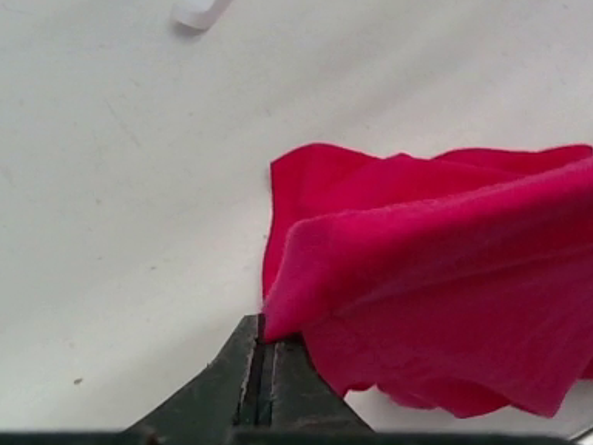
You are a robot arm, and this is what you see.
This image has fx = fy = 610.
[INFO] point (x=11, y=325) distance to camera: 487 mm.
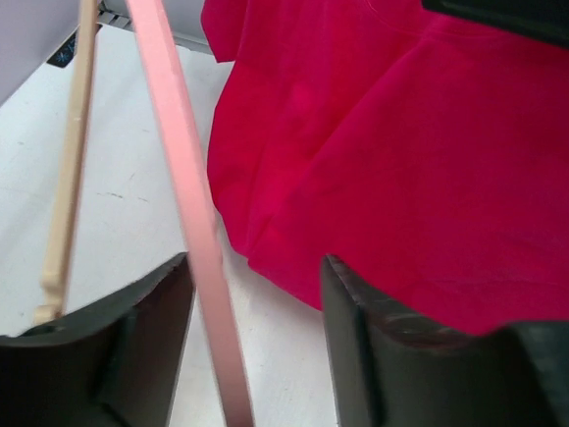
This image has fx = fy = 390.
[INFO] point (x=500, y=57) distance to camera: 182 mm.
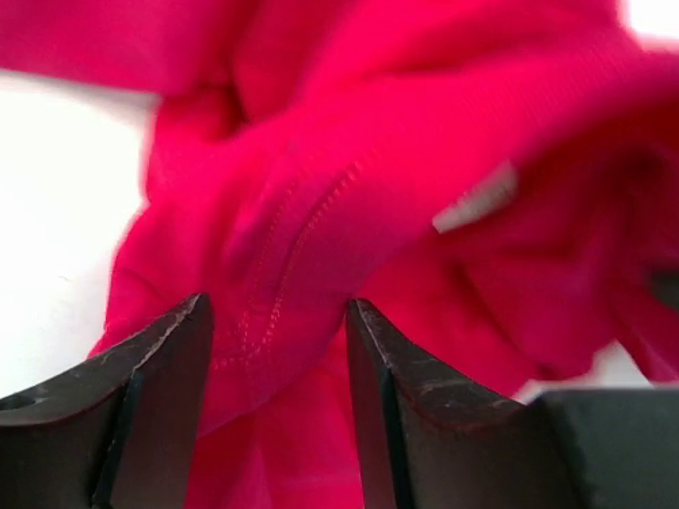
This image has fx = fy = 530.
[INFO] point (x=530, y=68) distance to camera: 115 mm.
